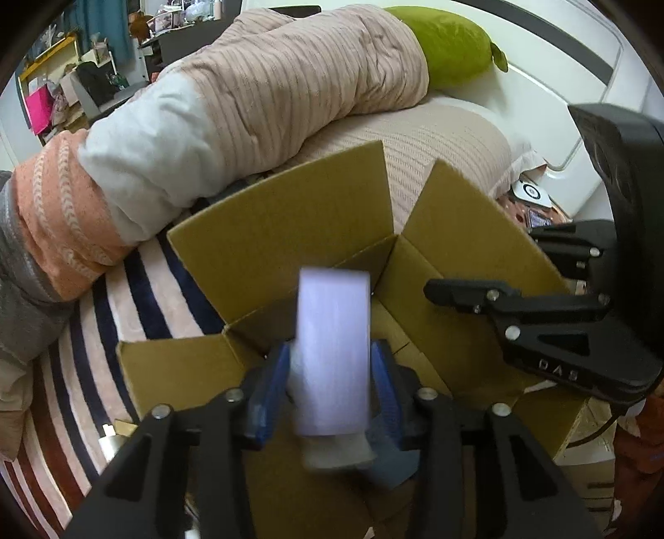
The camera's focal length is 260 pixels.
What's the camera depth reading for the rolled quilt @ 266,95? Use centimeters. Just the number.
21.7

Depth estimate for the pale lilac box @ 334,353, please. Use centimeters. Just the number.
11.3

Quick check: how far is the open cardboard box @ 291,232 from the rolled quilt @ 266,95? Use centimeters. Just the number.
19.9

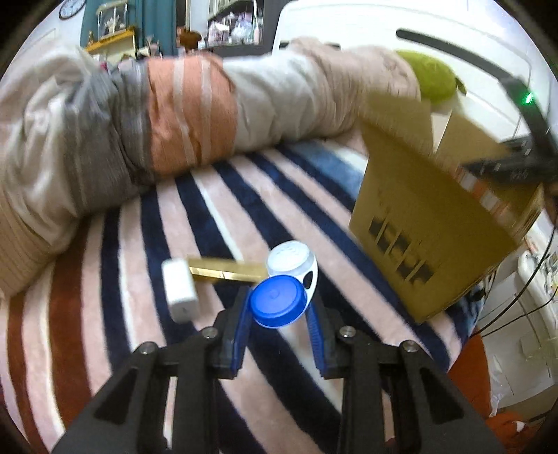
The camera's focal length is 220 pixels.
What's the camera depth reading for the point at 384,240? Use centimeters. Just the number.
20.7

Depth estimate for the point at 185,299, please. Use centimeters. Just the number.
15.8

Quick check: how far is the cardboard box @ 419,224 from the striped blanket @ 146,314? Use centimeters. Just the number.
26.7

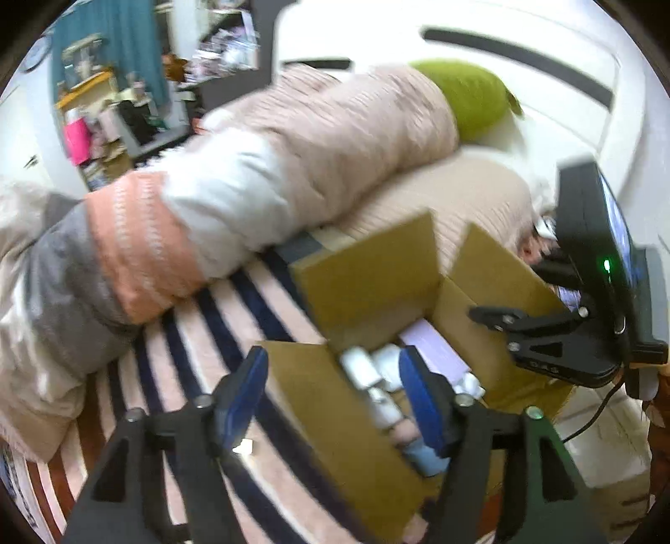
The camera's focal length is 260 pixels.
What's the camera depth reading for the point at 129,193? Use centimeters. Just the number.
23.8

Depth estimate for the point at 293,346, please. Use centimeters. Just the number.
17.5

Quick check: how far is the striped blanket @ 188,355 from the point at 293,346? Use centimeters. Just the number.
22.6

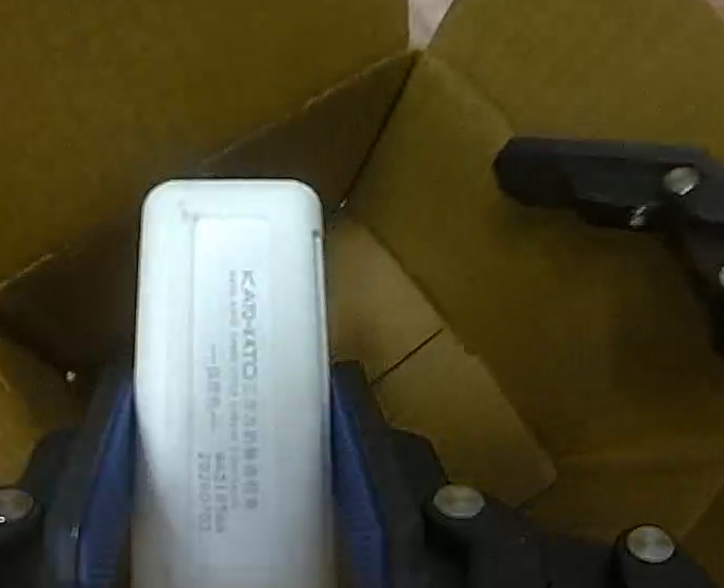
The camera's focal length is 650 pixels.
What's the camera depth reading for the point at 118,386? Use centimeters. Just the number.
10.8

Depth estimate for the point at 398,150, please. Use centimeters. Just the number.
20.2

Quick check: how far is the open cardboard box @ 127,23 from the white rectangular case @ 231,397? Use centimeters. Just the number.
7.2

